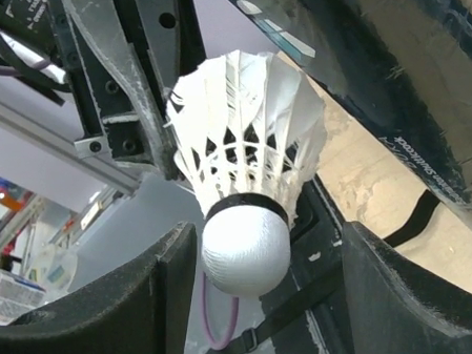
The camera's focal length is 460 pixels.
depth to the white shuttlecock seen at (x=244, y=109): 0.16 meters
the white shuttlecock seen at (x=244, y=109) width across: 0.05 meters
